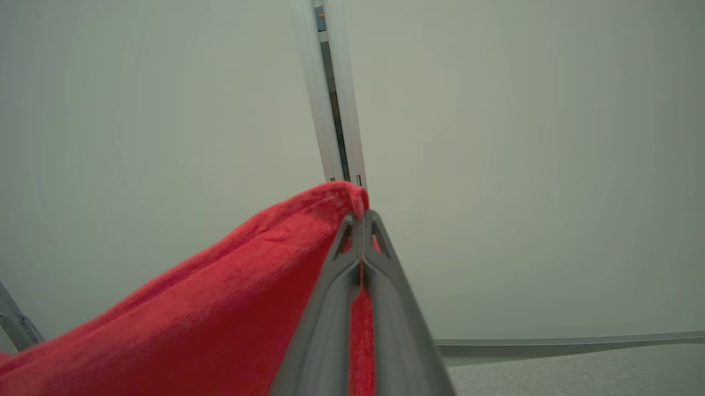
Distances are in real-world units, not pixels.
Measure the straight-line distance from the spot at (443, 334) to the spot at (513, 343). 0.17 m.
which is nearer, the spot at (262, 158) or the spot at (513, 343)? The spot at (262, 158).
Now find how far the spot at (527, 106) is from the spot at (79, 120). 0.90 m.
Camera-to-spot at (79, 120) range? 0.56 m.
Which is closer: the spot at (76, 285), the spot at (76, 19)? The spot at (76, 19).
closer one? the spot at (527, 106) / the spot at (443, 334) The spot at (527, 106).
